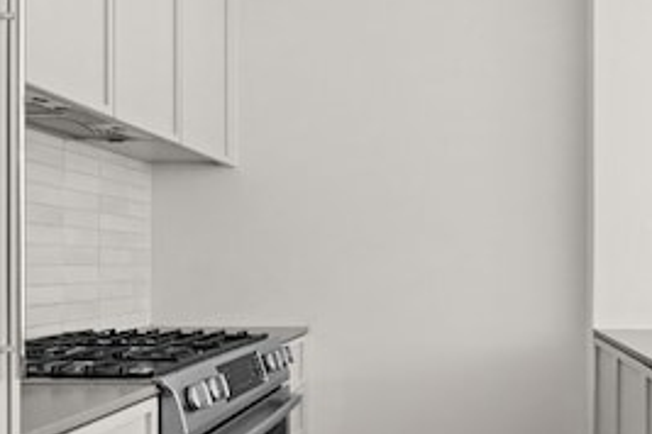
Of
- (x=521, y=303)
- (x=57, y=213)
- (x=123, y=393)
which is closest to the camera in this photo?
(x=123, y=393)

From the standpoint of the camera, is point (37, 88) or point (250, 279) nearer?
point (37, 88)

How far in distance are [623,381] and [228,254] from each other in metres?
1.67

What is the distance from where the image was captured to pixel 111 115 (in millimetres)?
2503

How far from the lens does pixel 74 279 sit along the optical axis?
3.11 meters

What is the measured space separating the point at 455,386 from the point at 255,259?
3.06 ft

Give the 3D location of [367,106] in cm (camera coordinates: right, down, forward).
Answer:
(17, -43, 372)

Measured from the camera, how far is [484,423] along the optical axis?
3566 mm

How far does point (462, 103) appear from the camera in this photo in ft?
12.0

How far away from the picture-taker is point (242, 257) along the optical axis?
12.2 ft

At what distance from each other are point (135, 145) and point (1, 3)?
179 cm

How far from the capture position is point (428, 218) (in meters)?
3.65

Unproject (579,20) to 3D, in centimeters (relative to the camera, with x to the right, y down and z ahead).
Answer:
(100, -78, 363)

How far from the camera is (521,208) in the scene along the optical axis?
360 centimetres

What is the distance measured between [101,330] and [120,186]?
0.57 m

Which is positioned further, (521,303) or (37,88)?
(521,303)

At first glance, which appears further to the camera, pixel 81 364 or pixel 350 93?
pixel 350 93

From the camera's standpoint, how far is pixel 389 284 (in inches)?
144

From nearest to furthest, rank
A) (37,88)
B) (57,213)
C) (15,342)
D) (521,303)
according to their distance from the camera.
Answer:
(15,342), (37,88), (57,213), (521,303)

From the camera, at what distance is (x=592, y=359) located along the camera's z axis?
3.38 m

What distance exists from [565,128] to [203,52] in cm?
138

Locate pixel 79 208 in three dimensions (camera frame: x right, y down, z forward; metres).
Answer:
(-0.77, -0.02, 3.16)

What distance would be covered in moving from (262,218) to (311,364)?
23.8 inches
